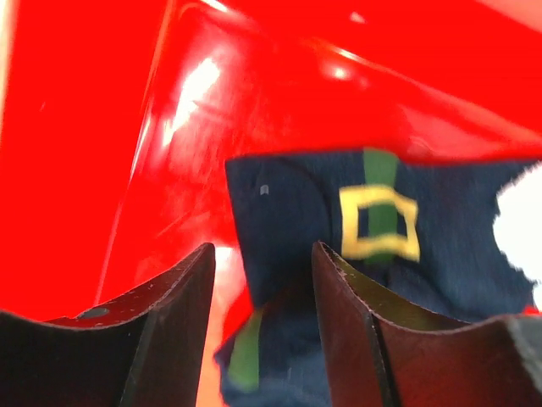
- How far off is the surface at (340, 240) from whoever took this picture?
- 15.8 cm
- What distance is the red tray at (127, 127) from the camera at?
- 14.8 cm
- Which is the more distant of the surface at (169, 106) and the surface at (148, 270)?
- the surface at (148, 270)
- Give the depth of the surface at (374, 293) relative to the camera.
- 9.1 cm
- Q: distance between the red tray at (127, 127) and the surface at (165, 147)?
- 1.8 cm
- I want to know how far the surface at (165, 147) is from the camera.
- 15.4 cm
- Find the real distance, not the image one, between the surface at (340, 240) and the surface at (257, 88).
- 7.9 cm
- How far is the surface at (169, 106) located from the surface at (148, 270)?
- 8.5 cm
